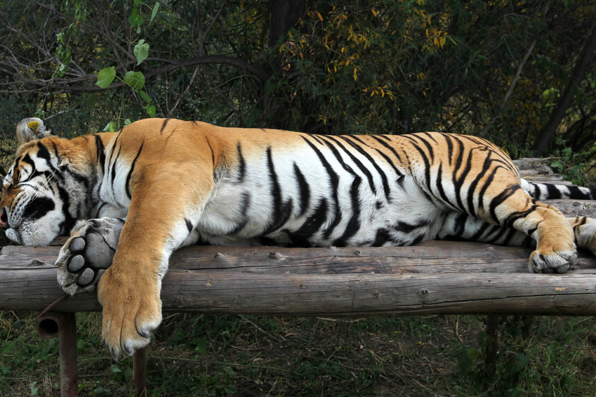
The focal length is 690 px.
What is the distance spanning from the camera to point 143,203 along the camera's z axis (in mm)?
2453

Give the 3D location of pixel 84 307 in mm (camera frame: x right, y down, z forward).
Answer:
(-758, 386, 2444)

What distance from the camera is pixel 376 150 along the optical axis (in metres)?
3.28

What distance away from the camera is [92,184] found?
294cm

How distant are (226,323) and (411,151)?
8.12 ft

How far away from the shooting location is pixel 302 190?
116 inches

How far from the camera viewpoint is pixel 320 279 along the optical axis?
2.52 m

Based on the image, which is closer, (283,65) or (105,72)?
(105,72)

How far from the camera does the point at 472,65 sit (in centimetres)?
573

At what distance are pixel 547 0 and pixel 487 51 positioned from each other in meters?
0.65

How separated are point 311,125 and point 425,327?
1.79 meters

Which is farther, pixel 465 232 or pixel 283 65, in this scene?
pixel 283 65

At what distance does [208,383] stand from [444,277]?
2206 mm

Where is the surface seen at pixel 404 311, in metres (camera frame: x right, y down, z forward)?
(0.39, 0.41, 2.54)

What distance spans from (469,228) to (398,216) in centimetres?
36

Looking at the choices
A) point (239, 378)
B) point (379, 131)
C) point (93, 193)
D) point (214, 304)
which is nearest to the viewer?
point (214, 304)

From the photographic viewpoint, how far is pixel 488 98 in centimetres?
627

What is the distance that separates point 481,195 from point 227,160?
1113 mm

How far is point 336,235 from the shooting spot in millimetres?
3018

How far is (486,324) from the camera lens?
4.10 meters

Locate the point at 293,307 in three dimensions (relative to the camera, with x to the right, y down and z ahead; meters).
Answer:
(-0.02, 0.40, 2.53)

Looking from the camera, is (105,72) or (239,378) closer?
(105,72)

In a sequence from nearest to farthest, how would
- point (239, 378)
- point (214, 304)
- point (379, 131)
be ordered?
point (214, 304) < point (239, 378) < point (379, 131)
